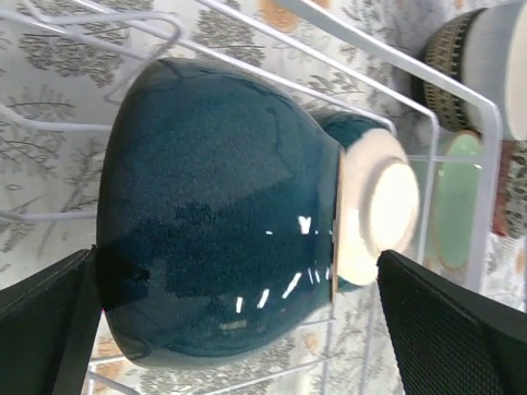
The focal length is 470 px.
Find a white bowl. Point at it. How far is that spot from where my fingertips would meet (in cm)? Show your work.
Where the fingertips would meet: pixel (238, 255), depth ≈ 14.9 cm
White bowl: pixel (504, 57), depth ≈ 35.3 cm
Ahead = object depth - fingertip depth = 35.3 - 14.9 = 20.4 cm
Right of the fingertips ≈ 19.9 cm
Down from the fingertips ≈ -12.4 cm
Straight-line distance = √(ahead² + right² + down²) = √(20.4² + 19.9² + (-12.4)²) = 31.1 cm
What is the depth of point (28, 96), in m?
0.210
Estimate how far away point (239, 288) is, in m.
0.131
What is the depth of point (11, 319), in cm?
9.0
